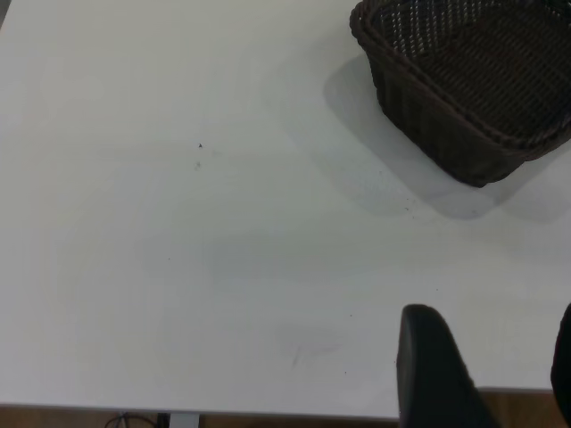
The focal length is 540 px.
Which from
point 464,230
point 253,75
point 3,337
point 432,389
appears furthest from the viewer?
point 253,75

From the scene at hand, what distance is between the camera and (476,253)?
1.510 feet

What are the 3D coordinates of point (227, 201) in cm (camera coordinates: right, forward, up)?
(-5.6, 47.0, 1.6)

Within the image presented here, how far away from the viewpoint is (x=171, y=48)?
541 mm

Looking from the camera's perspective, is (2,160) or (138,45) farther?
(138,45)

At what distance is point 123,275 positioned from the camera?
436mm

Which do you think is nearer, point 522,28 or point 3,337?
point 3,337

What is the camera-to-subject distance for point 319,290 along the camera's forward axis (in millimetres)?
438

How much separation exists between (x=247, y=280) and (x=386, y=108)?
8.11 inches

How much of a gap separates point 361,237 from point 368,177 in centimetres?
6.0

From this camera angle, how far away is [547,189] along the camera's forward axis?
49.3cm

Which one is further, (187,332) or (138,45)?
(138,45)

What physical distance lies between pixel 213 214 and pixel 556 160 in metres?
0.316

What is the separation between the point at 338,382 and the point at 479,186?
0.704ft

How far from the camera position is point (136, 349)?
16.17 inches

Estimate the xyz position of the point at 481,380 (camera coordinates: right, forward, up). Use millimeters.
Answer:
(142, 414, -120)

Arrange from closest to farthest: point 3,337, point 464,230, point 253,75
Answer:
point 3,337
point 464,230
point 253,75

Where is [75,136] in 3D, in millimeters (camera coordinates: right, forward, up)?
(-192, 490, 75)

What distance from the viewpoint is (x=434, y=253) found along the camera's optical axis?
0.458m

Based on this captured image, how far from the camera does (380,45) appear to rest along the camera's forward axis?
43.6 centimetres

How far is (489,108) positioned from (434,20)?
3.97 inches

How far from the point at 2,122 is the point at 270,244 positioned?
266 mm

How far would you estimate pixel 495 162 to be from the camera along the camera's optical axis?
1.372ft
